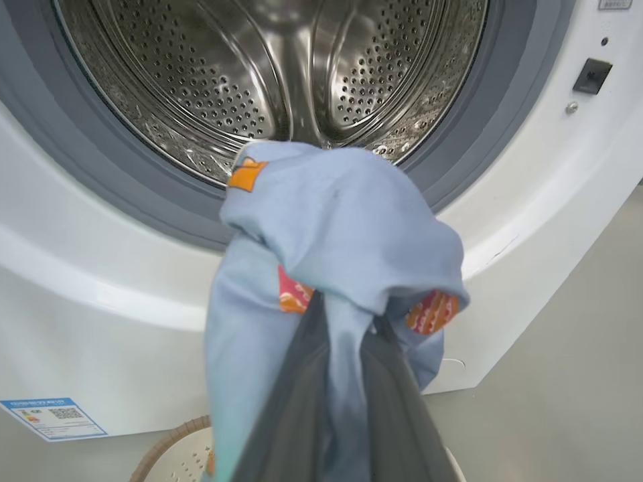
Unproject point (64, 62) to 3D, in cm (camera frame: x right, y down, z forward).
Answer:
(-13.6, -9.5, 18.0)

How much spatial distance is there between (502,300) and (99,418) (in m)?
0.457

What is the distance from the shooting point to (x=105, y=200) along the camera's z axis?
225 mm

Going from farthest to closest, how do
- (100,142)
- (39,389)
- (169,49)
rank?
1. (169,49)
2. (39,389)
3. (100,142)

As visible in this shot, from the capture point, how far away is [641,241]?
0.912m

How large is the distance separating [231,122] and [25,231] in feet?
1.143

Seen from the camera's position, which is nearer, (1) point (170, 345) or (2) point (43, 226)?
(2) point (43, 226)

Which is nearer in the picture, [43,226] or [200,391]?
[43,226]

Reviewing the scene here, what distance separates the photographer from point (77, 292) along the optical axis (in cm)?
25.3

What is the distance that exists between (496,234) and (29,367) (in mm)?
426

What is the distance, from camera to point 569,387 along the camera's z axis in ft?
1.736

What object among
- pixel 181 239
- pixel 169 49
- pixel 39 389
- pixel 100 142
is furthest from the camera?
pixel 169 49

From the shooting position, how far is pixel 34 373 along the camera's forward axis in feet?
1.000

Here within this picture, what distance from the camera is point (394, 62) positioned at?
0.512 metres

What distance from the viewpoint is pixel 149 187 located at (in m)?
0.226

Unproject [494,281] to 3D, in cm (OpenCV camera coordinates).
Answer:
(18.1, 4.3, 33.4)

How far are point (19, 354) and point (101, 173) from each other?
0.189 m

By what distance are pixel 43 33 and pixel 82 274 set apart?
15.8 centimetres

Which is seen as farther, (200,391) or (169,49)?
(169,49)

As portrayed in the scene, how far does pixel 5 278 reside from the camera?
23.1cm

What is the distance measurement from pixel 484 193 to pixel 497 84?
86mm

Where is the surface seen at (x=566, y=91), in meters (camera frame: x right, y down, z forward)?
(0.175, -0.107, 0.217)

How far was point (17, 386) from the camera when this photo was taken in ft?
1.034
